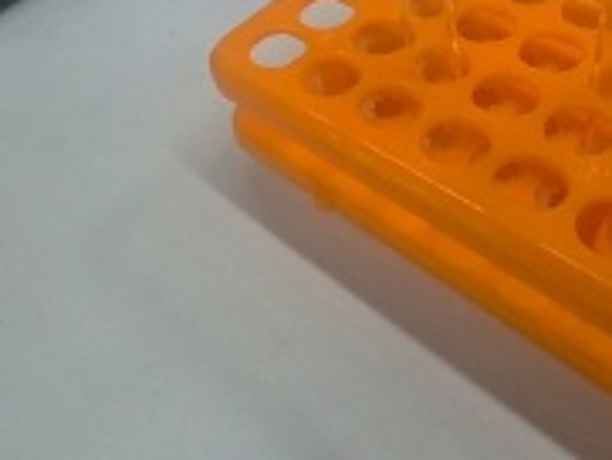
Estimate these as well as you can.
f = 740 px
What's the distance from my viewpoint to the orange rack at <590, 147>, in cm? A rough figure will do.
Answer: ~19 centimetres
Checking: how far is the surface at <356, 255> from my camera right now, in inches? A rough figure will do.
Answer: ~9 inches
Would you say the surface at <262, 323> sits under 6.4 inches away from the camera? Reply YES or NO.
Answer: NO
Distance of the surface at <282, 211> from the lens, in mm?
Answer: ~246 millimetres
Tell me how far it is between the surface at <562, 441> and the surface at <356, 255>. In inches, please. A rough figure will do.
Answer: ~3 inches
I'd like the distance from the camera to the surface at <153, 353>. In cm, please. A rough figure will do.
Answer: ~22 centimetres
